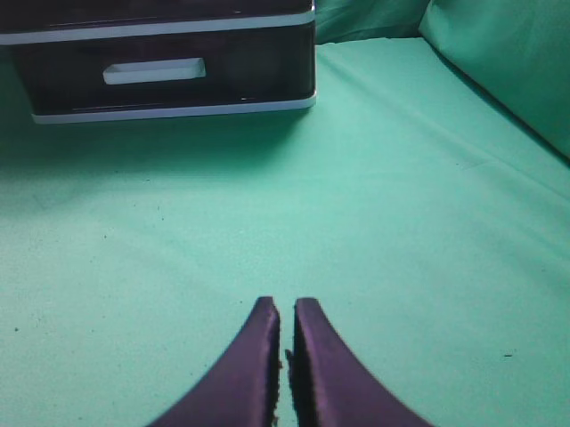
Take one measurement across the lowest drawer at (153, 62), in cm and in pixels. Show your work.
Physical size ≈ 31.6 cm
Opposite edges: (18, 72), (314, 52)
Size in the image = √((314 − 18)² + (72 − 52)²) = 297 px
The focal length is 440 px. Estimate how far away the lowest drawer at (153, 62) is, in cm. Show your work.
Distance from the camera = focal length × physical size ÷ size in the image = 440 × 31.6 ÷ 297 = 46.8 cm
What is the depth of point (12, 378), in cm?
25.4
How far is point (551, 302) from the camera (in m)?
0.27
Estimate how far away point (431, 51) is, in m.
0.59
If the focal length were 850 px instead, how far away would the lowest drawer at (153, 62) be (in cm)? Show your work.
Distance from the camera = focal length × physical size ÷ size in the image = 850 × 31.6 ÷ 297 = 90.4 cm
